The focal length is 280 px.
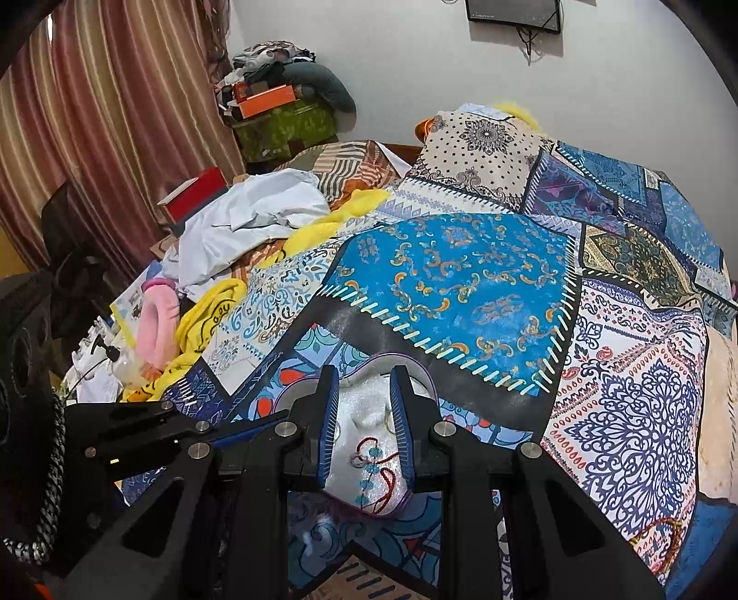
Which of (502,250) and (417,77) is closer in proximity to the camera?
(502,250)

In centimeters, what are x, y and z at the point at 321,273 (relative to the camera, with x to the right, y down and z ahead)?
(-3.7, -3.1, 27.6)

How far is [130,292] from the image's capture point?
689 millimetres

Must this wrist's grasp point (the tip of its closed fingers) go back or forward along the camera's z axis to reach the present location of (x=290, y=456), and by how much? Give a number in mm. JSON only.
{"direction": "back", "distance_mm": 60}

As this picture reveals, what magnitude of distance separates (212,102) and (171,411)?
179.6cm

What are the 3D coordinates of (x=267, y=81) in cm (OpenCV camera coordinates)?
(-46.2, -112.3, 104.5)

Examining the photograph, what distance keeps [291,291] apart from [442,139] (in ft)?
1.424

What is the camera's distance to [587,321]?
0.185 meters

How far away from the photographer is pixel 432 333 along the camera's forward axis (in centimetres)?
22.0

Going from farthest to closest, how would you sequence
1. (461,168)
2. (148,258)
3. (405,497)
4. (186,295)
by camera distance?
1. (148,258)
2. (186,295)
3. (461,168)
4. (405,497)

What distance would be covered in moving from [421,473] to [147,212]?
174.0 cm

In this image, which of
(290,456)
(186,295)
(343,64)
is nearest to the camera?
(290,456)

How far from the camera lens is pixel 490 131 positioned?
0.429m

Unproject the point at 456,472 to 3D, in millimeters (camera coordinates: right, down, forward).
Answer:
(25, 42, 60)

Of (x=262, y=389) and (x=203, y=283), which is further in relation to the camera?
(x=203, y=283)

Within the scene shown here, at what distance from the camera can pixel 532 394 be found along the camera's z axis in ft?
0.553

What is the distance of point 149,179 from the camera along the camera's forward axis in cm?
115.2

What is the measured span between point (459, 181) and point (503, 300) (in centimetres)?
32.4

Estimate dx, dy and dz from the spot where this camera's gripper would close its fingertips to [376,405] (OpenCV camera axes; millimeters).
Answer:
(10, 26, 41)

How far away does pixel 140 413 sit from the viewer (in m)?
0.106

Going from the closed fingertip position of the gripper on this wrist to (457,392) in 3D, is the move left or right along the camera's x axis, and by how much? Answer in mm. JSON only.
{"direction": "right", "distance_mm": 68}

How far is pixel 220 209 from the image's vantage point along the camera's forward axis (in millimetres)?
686

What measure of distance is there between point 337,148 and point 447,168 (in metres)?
0.619

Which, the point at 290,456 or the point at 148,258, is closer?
the point at 290,456

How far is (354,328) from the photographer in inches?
8.75

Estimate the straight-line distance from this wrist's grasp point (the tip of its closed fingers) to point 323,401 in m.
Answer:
0.039

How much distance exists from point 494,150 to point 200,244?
68.9 centimetres
